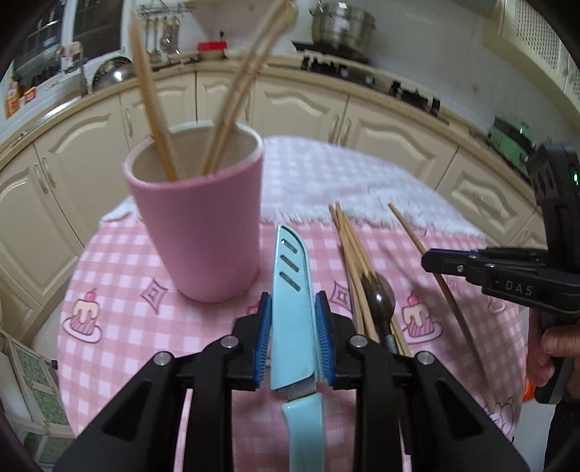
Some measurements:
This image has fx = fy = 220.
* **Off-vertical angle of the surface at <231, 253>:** 2°
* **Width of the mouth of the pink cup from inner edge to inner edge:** 7.4 centimeters
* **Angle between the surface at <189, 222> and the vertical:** 1°
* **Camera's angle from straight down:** 42°
